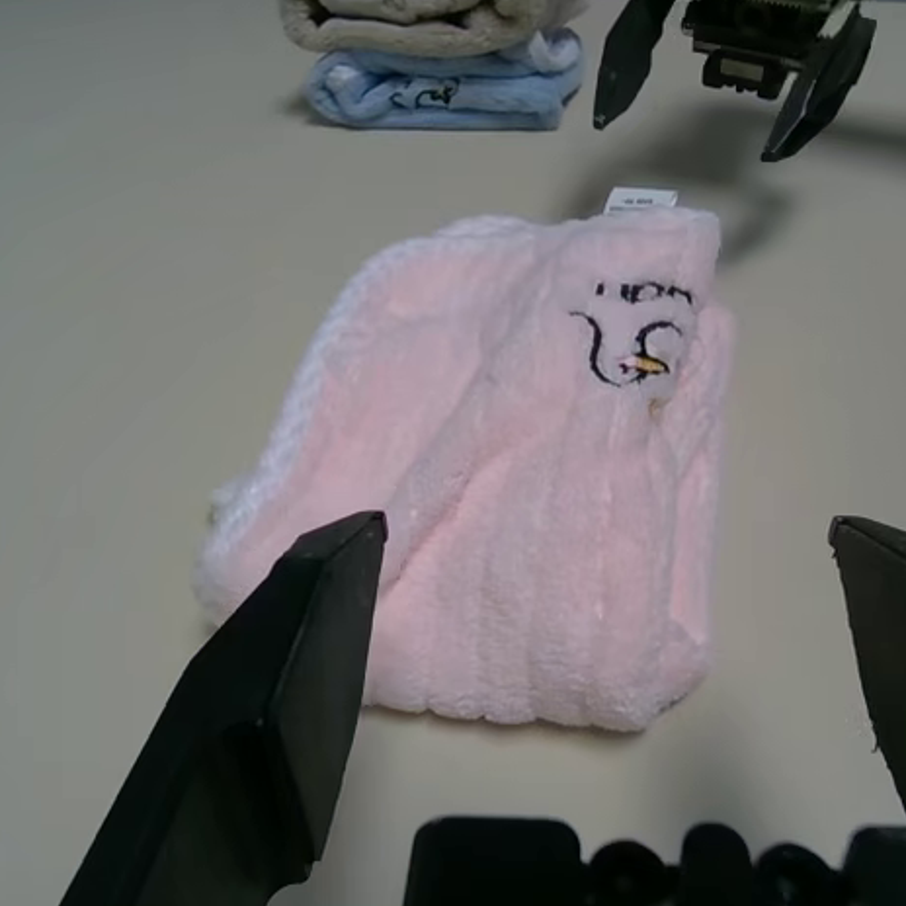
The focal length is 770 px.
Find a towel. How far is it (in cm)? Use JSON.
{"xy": [524, 494], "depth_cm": 19.1}
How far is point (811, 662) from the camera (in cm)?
18.8
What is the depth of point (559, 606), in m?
0.17
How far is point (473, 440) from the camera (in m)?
0.20
